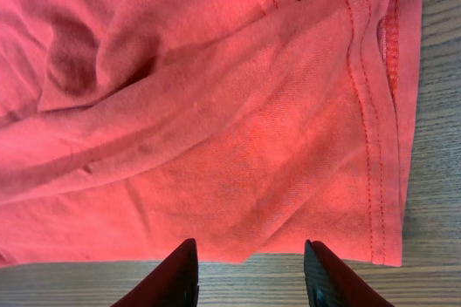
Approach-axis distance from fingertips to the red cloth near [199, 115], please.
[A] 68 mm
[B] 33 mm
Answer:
A
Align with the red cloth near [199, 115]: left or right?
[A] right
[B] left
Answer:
B
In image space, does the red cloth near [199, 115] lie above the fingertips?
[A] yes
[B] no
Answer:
A
